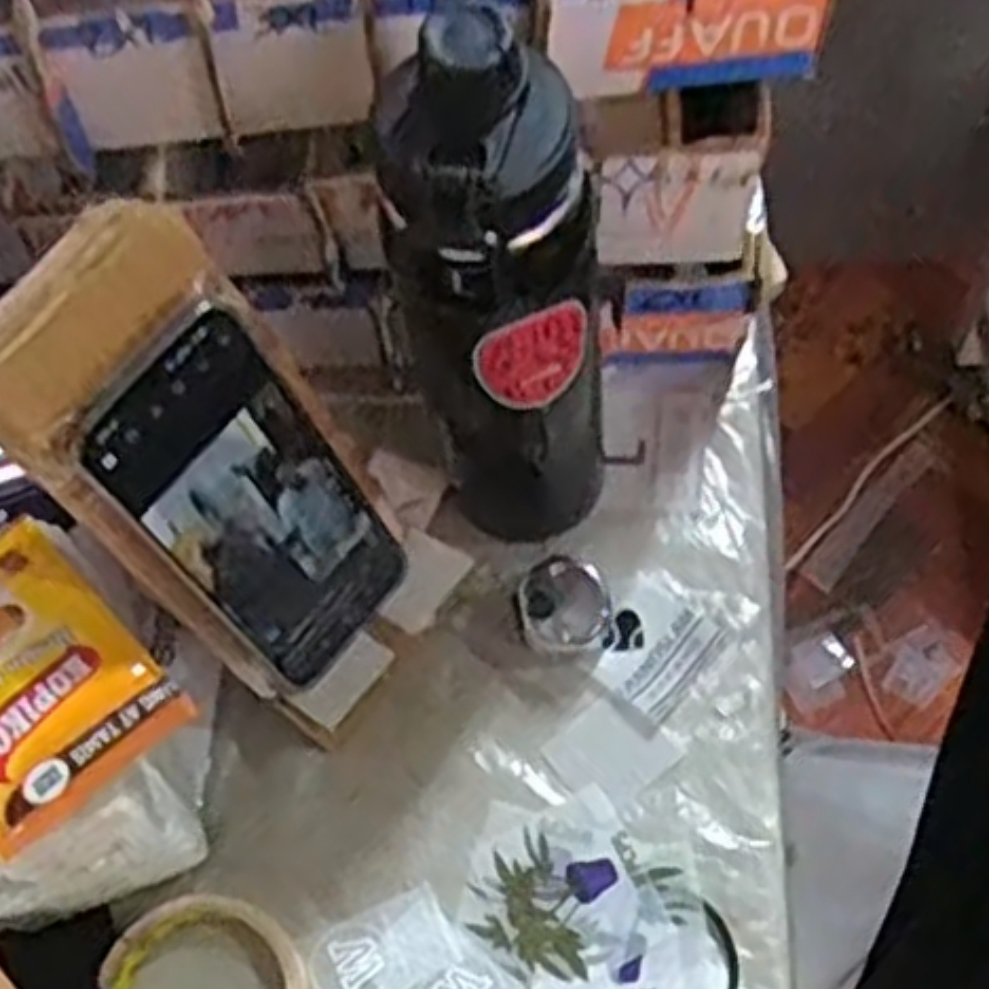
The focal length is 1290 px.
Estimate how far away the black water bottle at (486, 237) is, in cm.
52.4
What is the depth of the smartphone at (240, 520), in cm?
52.3
